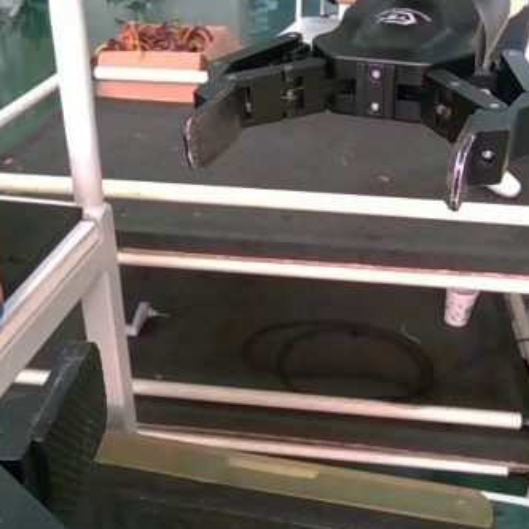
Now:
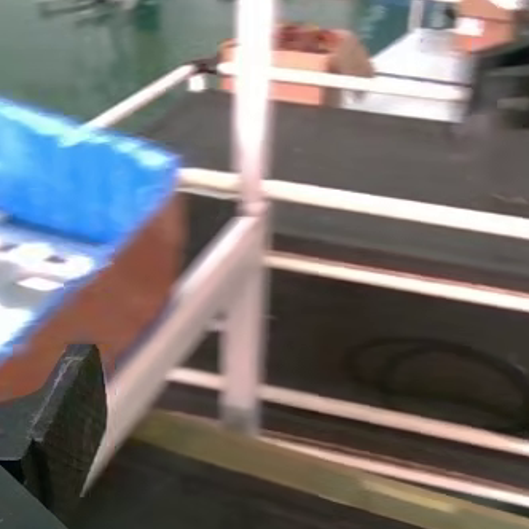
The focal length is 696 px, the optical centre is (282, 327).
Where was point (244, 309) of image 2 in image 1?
[103, 310]
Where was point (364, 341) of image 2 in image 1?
[262, 329]
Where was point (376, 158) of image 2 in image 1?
[251, 150]
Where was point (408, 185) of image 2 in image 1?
[281, 174]
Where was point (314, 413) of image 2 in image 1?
[216, 403]
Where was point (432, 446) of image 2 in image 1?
[331, 422]
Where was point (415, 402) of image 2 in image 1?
[313, 381]
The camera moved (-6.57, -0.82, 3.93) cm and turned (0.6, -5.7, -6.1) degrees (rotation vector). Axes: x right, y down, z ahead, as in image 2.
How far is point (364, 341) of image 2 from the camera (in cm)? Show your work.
In image 1: (262, 329)
Lens distortion: small
Without the rotation = (262, 329) rotated by (-0.6, 5.7, 6.1) degrees = (331, 338)
Disparity in x = 331 − 364 = -33 px
Pixels from centre = 331 − 282 = 49 px
Depth = (focal length × move right − pixels from centre × move ahead) ÷ disparity = (696 × (-6.57) − 49 × 3.93) ÷ (-33) = (-4572.72 − 192.57) ÷ (-33) = -4765.29 ÷ (-33) = 144.4 cm
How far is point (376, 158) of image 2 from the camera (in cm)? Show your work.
In image 1: (251, 150)
Lens distortion: small
Without the rotation = (251, 150) rotated by (-0.6, 5.7, 6.1) degrees = (339, 159)
Disparity in x = 339 − 376 = -37 px
Pixels from centre = 339 − 282 = 57 px
Depth = (focal length × move right − pixels from centre × move ahead) ÷ disparity = (696 × (-6.57) − 57 × 3.93) ÷ (-37) = (-4572.72 − 224.01) ÷ (-37) = -4796.73 ÷ (-37) = 129.6 cm
